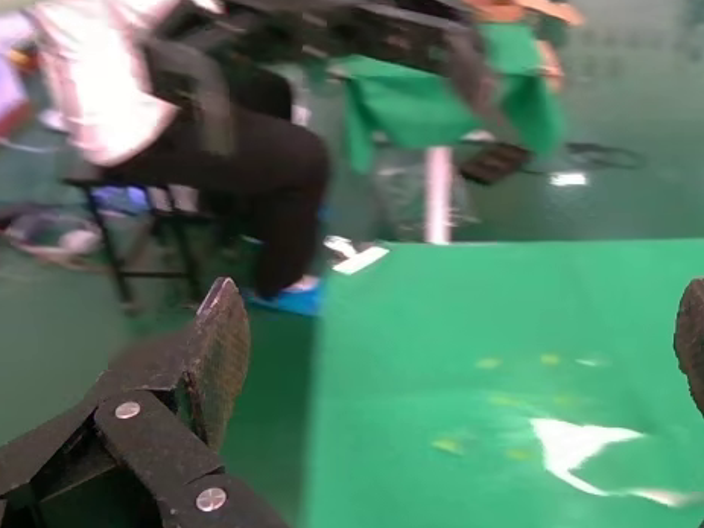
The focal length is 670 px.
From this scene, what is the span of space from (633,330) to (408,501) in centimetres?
35.6

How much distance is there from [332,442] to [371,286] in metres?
0.258

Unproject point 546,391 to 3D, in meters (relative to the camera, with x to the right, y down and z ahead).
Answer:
(0.209, 0.137, 0.693)

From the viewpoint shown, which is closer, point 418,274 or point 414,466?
point 414,466

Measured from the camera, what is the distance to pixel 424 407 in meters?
0.693

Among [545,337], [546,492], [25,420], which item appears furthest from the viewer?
[25,420]

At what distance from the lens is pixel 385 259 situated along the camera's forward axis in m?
0.924

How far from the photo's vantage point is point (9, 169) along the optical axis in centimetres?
296.0

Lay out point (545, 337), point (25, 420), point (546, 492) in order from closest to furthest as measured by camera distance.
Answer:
1. point (546, 492)
2. point (545, 337)
3. point (25, 420)

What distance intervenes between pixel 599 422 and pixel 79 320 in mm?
1824

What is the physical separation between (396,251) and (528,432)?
1.175 ft

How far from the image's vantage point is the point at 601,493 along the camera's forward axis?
1.919ft

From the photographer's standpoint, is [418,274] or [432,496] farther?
[418,274]

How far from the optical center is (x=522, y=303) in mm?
823

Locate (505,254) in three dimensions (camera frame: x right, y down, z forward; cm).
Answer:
(21.7, -1.3, 91.7)

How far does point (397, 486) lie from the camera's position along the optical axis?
0.615m

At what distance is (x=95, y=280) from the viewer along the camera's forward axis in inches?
90.00

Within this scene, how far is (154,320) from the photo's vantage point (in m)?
2.105

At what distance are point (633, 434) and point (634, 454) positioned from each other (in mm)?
26

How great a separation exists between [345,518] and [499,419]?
0.607ft

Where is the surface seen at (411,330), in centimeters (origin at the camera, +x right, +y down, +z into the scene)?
(7.3, 8.0, 79.3)

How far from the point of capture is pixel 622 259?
35.18 inches

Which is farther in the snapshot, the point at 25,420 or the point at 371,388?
the point at 25,420
